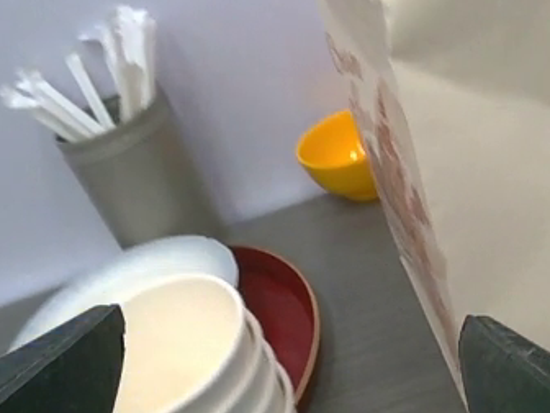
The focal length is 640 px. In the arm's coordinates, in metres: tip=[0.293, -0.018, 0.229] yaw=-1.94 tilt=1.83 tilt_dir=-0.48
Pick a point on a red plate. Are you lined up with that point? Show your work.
Red plate: pixel (277, 295)
Spot straight below the gripper: below the image
Offset right in the image ≈ -0.093 m
Offset up in the image ≈ 0.305 m
Image right, in the arm's axes = (cos(yaw), sin(yaw)) = (cos(-1.94), sin(-1.94)) = (-0.361, -0.933)
Image up, in the arm's axes = (-sin(yaw), cos(yaw)) = (0.933, -0.361)
Move = offset right × image right + offset up × image up = -0.093 × (-0.361, -0.933) + 0.305 × (0.933, -0.361) = (0.318, -0.023) m
New position = tip + move = (0.293, -0.018) + (0.318, -0.023) = (0.611, -0.041) m
Length of the move = √(0.318² + (-0.023)²) = 0.319 m
Lined up (within 0.02 m)? 0.319 ≥ 0.02, so no
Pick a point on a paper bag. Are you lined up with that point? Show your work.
Paper bag: pixel (518, 9)
Spot straight below the gripper: below the image
Offset right in the image ≈ 0.087 m
Offset up in the image ≈ 0.104 m
Image right, in the arm's axes = (cos(yaw), sin(yaw)) = (cos(-1.94), sin(-1.94)) = (-0.361, -0.933)
Image up, in the arm's axes = (-sin(yaw), cos(yaw)) = (0.933, -0.361)
Move = offset right × image right + offset up × image up = 0.087 × (-0.361, -0.933) + 0.104 × (0.933, -0.361) = (0.066, -0.119) m
New position = tip + move = (0.293, -0.018) + (0.066, -0.119) = (0.359, -0.137) m
Length of the move = √(0.066² + (-0.119)²) = 0.136 m
Lined up (within 0.02 m)? 0.136 ≥ 0.02, so no
